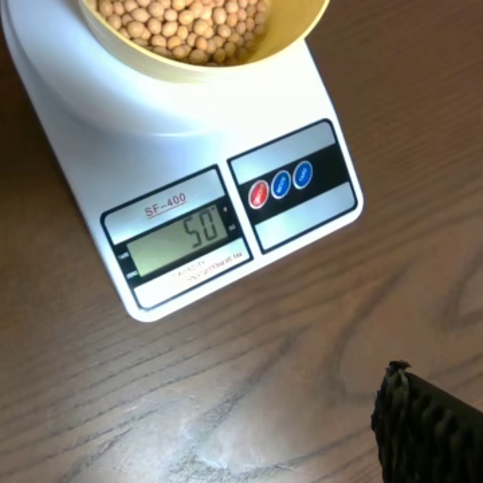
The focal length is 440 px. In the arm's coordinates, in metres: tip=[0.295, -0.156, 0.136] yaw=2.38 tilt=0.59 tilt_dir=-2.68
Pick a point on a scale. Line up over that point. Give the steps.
Scale: at (201, 201)
Spot straight below the gripper: (116, 328)
Offset right in the image ≈ 0.041 m
Offset up in the image ≈ 0.067 m
Image right, in the arm's axes = (cos(yaw), sin(yaw)) = (cos(2.38), sin(2.38)) = (-0.724, 0.690)
Image up, in the arm's axes = (-sin(yaw), cos(yaw)) = (-0.690, -0.724)
Move = offset right · image right + offset up · image up = 0.041 · (-0.724, 0.690) + 0.067 · (-0.690, -0.724) = (-0.076, -0.020) m
Target = tip + move = (0.295, -0.156) + (-0.076, -0.020) = (0.219, -0.176) m
Length of the move = √((-0.076)² + (-0.020)²) = 0.079 m
Lined up to begin with (within 0.02 m)? 0.079 ≥ 0.02, so no
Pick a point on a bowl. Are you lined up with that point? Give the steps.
Bowl: at (207, 32)
Spot straight below the gripper: (116, 328)
Offset right in the image ≈ 0.032 m
Offset up in the image ≈ 0.137 m
Image right, in the arm's axes = (cos(yaw), sin(yaw)) = (cos(2.38), sin(2.38)) = (-0.724, 0.690)
Image up, in the arm's axes = (-sin(yaw), cos(yaw)) = (-0.690, -0.724)
Move = offset right · image right + offset up · image up = 0.032 · (-0.724, 0.690) + 0.137 · (-0.690, -0.724) = (-0.118, -0.077) m
Target = tip + move = (0.295, -0.156) + (-0.118, -0.077) = (0.177, -0.233) m
Length of the move = √((-0.118)² + (-0.077)²) = 0.141 m
Lined up (within 0.02 m)? 0.141 ≥ 0.02, so no
